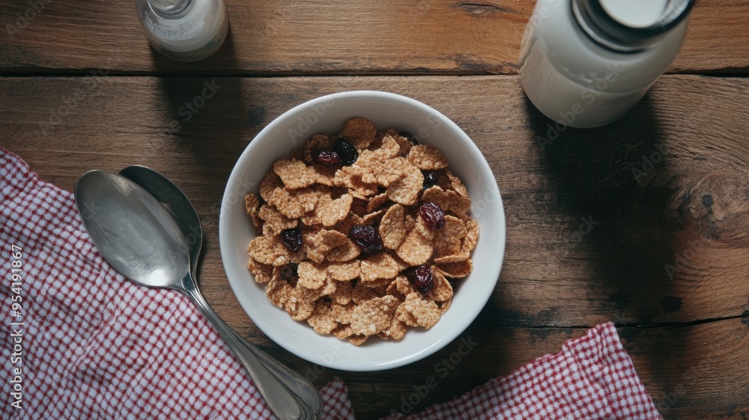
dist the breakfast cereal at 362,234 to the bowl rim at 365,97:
70 mm
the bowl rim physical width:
144 mm
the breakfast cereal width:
117 mm
